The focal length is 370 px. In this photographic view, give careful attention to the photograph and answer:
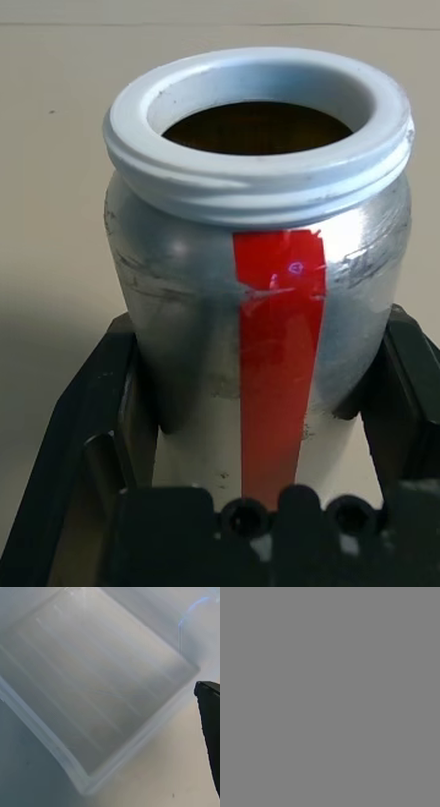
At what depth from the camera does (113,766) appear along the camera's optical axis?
0.185m

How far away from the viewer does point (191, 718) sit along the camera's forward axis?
0.199 m

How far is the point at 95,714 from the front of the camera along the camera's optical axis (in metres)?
0.193

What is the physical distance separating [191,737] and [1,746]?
95mm

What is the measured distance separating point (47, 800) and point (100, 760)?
32 mm

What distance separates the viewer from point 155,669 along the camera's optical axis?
0.678 ft

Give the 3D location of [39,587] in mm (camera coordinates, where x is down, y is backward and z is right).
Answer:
(-67, -222, -43)

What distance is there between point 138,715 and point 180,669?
3.6 centimetres

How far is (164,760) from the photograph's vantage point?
0.189 meters

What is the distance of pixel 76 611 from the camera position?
8.64 inches

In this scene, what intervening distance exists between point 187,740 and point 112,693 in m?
0.044

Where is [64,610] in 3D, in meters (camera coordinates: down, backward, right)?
(-0.052, -0.219, -0.027)

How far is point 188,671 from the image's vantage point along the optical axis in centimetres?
20.9

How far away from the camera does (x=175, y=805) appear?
0.180 m

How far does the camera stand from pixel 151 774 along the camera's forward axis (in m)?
0.185

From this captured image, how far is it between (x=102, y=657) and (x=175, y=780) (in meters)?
0.073

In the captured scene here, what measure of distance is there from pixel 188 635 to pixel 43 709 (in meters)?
0.091

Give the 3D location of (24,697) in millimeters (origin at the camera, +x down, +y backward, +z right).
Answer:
(0, -195, -46)
